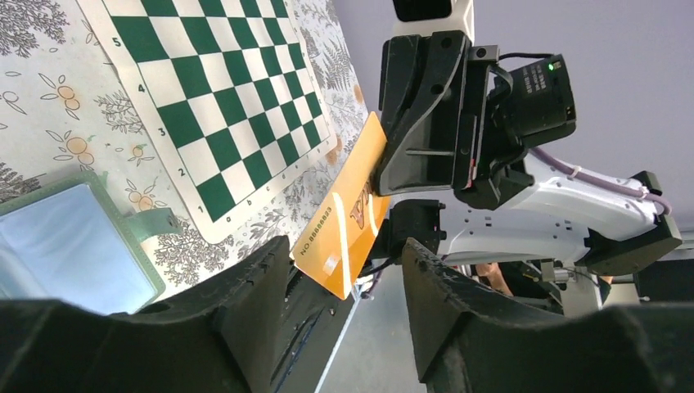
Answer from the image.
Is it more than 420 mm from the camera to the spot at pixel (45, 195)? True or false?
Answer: false
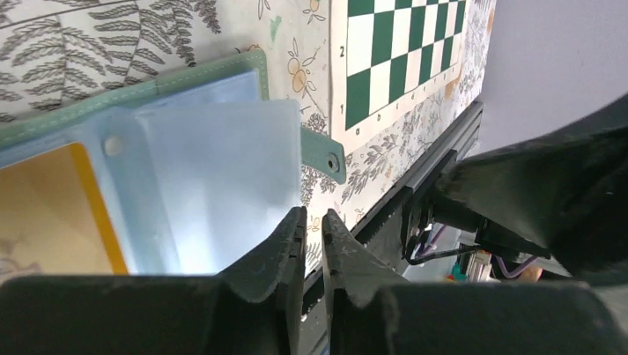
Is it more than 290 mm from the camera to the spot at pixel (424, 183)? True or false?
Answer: true
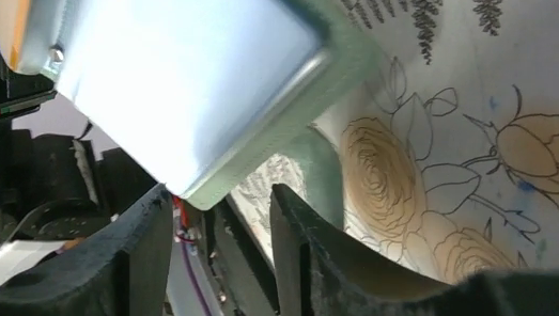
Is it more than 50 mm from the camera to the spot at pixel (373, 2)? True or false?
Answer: true
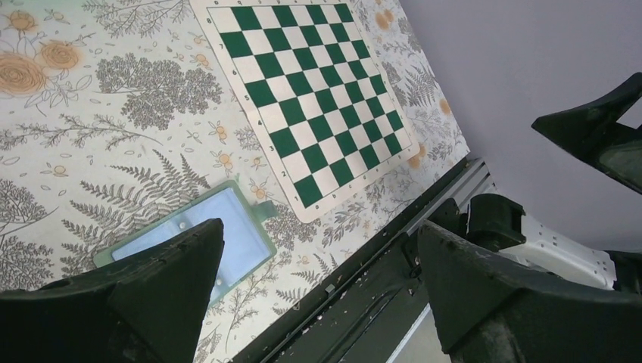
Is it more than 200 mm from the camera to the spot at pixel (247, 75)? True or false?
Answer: true
